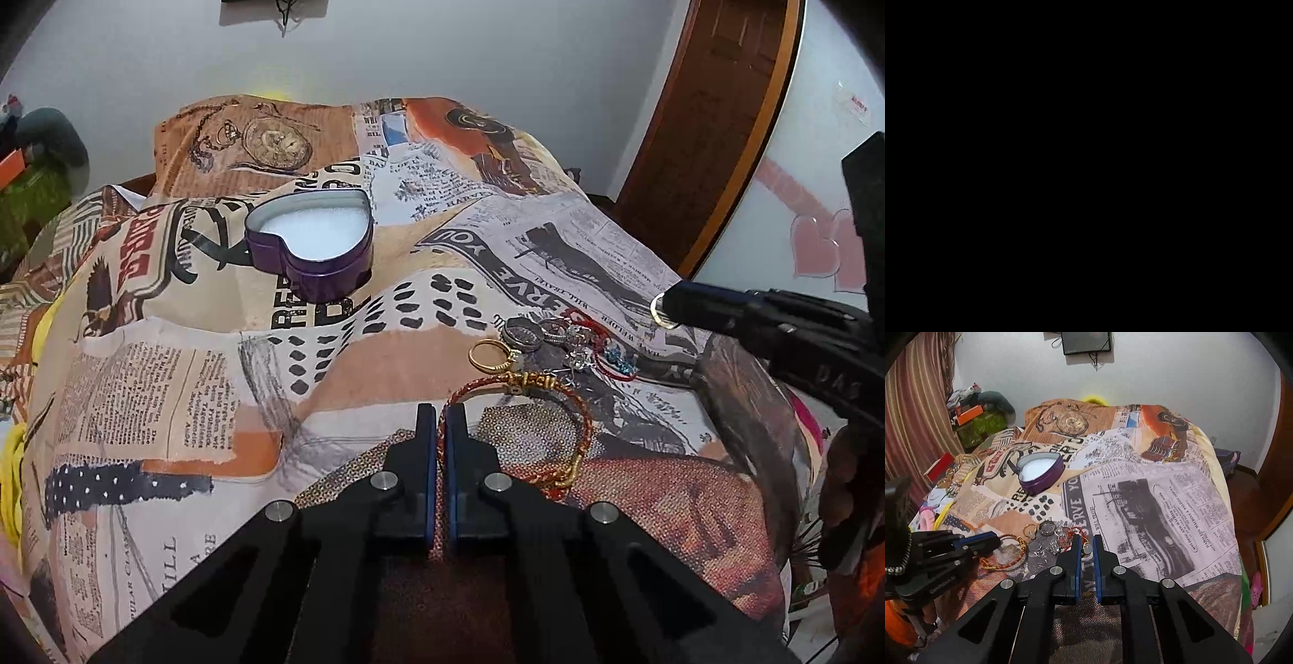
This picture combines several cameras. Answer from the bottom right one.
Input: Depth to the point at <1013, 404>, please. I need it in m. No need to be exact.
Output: 1.37 m
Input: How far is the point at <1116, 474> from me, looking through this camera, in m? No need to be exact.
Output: 0.26 m
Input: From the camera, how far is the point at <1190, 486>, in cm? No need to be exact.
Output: 25 cm
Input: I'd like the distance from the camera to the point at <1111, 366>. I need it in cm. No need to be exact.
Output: 94 cm
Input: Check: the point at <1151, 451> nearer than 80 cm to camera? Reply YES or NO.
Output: YES
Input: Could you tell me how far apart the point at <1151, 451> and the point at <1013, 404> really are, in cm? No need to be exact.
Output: 166 cm
